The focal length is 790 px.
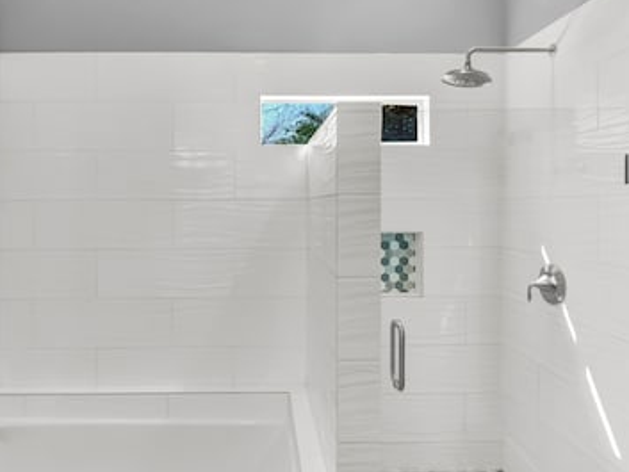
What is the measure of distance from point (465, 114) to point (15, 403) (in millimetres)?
2275

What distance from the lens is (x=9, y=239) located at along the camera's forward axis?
11.6 feet

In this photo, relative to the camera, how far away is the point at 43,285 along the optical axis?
3546mm

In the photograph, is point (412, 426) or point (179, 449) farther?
point (179, 449)

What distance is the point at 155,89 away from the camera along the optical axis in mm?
3558

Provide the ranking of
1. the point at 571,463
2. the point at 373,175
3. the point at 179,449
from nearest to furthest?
the point at 373,175, the point at 571,463, the point at 179,449

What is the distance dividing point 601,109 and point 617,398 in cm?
89

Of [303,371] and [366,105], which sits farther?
[303,371]

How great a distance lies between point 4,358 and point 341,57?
6.64 ft

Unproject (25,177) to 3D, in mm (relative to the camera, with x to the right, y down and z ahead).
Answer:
(-1278, -259, 3537)

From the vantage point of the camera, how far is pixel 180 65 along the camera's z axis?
3.57 meters

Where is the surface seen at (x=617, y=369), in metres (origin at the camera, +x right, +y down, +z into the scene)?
(0.91, 0.40, 2.36)

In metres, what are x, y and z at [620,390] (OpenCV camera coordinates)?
(0.92, 0.46, 2.34)

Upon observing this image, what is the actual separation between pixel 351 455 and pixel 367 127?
34.4 inches

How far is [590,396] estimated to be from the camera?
2.52m

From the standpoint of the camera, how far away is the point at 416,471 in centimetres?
281

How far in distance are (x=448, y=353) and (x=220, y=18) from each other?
1.79 meters

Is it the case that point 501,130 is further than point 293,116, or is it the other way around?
point 293,116

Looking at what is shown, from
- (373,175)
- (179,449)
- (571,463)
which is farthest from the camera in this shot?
(179,449)

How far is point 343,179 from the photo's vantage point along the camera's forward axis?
6.72 ft

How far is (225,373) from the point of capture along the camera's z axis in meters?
3.58

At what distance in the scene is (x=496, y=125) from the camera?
2.95 meters

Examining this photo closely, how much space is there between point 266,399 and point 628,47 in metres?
2.07
